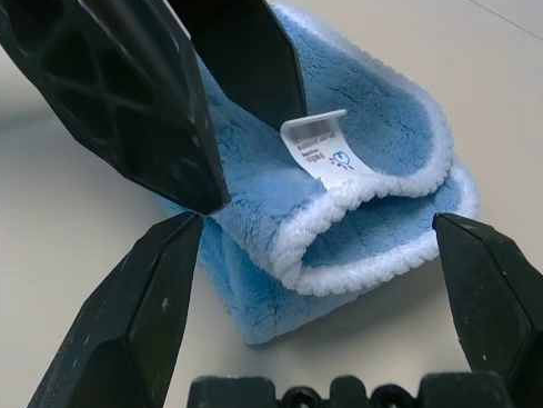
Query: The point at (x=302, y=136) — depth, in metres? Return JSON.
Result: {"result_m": 0.168}
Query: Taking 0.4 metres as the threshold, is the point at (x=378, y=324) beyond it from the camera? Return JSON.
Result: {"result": false}
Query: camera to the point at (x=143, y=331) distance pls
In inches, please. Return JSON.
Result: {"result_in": 3.3}
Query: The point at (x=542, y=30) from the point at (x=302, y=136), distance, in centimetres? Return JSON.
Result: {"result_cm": 36.1}
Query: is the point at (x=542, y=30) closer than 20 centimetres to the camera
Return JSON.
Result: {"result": false}
